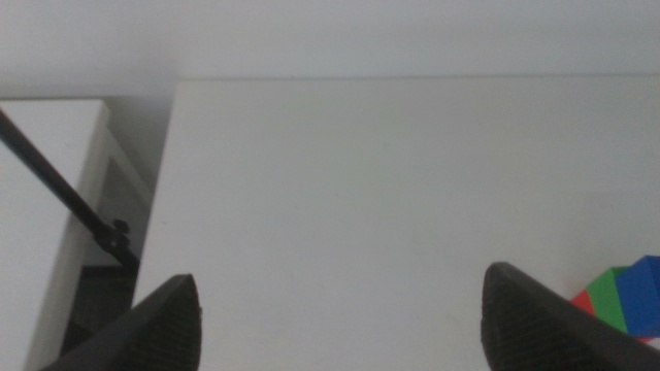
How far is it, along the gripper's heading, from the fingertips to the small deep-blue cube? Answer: 9.0in
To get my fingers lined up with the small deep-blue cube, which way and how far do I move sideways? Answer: 9.7in to the right
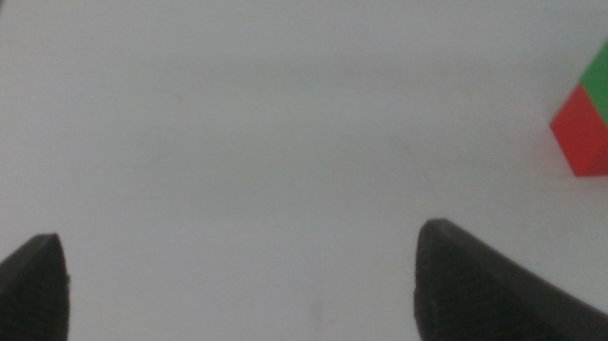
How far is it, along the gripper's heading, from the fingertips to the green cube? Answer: 10.2in
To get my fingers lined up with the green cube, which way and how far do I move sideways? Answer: 9.6in to the right
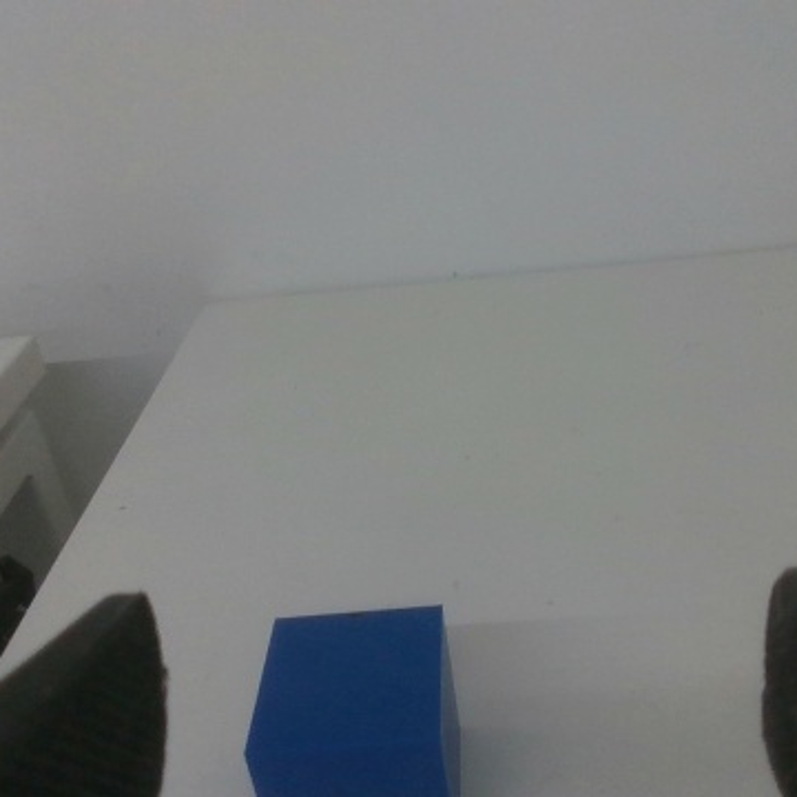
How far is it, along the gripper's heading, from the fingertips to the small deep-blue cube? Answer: 4.3in
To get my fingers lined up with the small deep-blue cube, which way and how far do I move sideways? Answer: 1.0in to the left
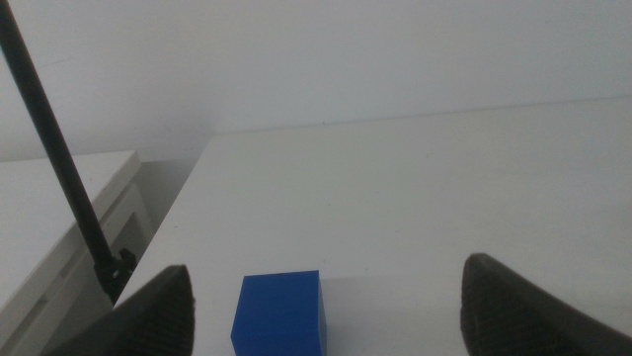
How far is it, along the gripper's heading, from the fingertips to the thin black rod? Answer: 11.4in
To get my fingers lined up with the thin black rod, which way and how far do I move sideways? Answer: 10.1in to the left
